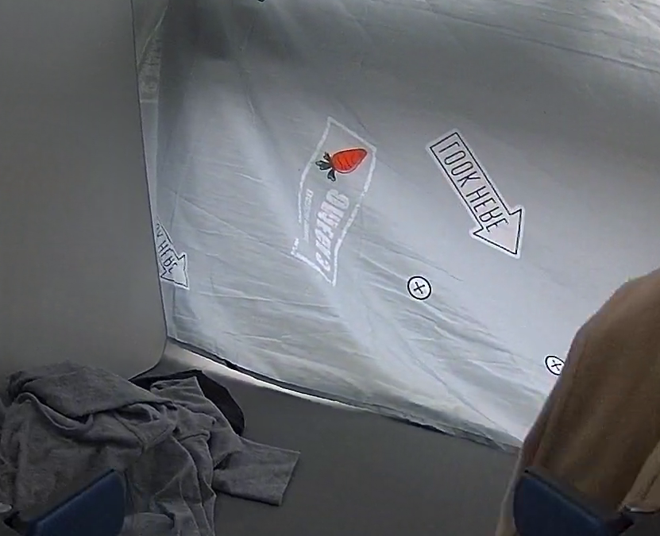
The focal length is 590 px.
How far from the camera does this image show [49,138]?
0.67 meters

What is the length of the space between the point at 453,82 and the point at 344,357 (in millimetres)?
388

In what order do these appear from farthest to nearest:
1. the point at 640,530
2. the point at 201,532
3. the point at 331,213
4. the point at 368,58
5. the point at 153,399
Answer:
the point at 331,213, the point at 368,58, the point at 153,399, the point at 201,532, the point at 640,530

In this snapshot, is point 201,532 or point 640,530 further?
point 201,532

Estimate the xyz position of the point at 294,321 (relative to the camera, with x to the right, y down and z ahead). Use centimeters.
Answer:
(-4.9, 7.4, 81.1)

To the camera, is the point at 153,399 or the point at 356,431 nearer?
the point at 153,399

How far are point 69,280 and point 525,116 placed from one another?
57.5cm

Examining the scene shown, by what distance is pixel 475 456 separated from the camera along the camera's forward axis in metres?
0.71

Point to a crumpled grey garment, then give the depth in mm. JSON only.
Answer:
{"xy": [59, 446], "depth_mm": 506}

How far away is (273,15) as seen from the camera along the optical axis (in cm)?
73.4

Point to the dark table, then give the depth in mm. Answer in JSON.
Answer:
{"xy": [384, 494], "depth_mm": 623}

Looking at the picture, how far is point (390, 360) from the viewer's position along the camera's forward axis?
76.9 cm

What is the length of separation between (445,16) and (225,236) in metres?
0.42

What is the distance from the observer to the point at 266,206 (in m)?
0.79

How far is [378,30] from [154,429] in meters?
0.52

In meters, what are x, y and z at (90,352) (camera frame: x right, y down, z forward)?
(-0.314, 0.107, 0.727)

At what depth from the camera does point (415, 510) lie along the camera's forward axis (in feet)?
1.96

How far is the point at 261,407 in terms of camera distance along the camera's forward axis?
76.7 centimetres

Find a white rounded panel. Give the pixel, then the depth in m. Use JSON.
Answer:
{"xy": [19, 168], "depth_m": 0.627}

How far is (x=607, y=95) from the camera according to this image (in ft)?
1.85
